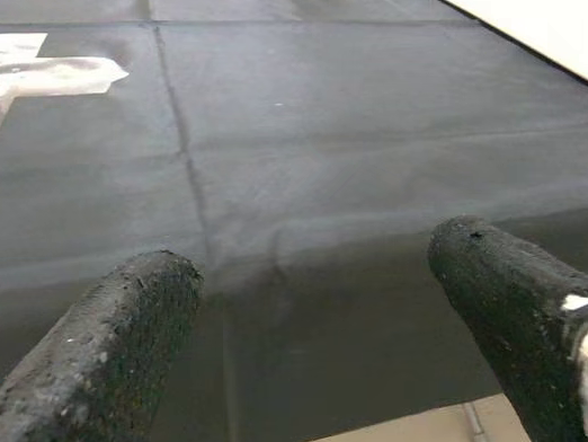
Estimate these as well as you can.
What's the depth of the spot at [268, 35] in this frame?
362 millimetres
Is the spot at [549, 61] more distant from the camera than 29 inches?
No
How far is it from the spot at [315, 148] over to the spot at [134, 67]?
146 millimetres
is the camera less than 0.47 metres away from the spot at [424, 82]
Yes
